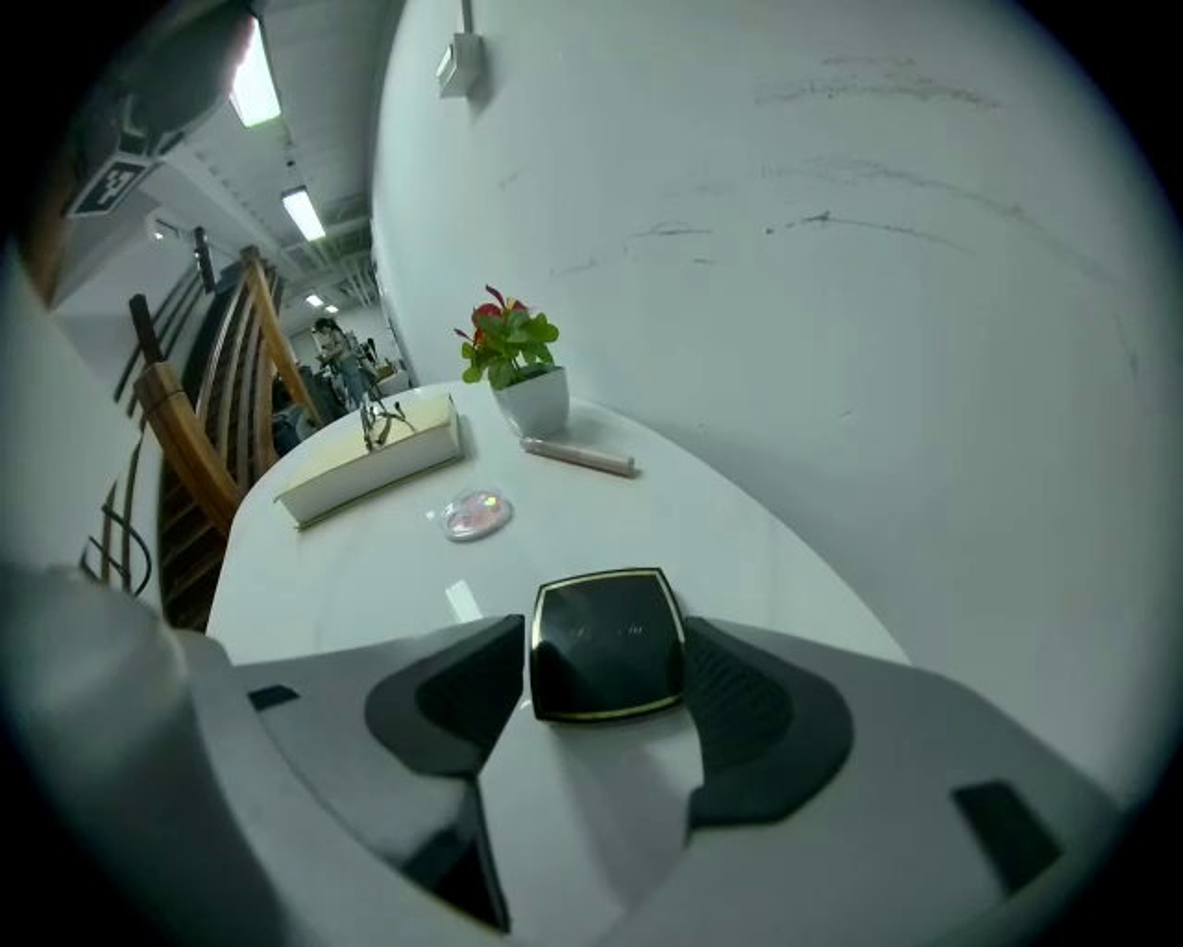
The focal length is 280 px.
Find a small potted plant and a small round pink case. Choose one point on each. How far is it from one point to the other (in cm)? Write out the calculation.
Small potted plant: at (514, 368), depth ≈ 24.8 cm
Small round pink case: at (475, 515), depth ≈ 21.5 cm
Gap in the image plane ≈ 13.5 cm
Depth gap = 24.8 − 21.5 = 3.3 cm
Straight-line distance = √(gap in the image plane² + depth gap²) = √(13.5² + 3.3²) = 13.9 cm
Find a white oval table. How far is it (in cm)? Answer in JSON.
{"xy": [779, 539], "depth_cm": 15.6}
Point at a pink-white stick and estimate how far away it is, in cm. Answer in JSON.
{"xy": [577, 455], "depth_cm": 24.8}
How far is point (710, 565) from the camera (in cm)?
15.2
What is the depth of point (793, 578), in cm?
13.3
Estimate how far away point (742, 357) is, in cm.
18.2
